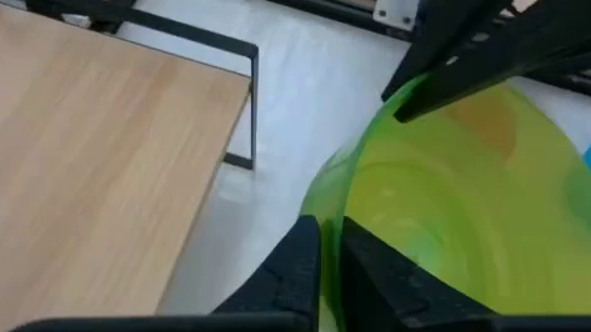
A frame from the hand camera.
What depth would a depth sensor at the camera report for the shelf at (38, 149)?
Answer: 24 centimetres
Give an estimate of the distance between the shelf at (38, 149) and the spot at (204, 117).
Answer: 10 centimetres
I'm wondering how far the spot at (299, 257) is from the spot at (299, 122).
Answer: 38 centimetres
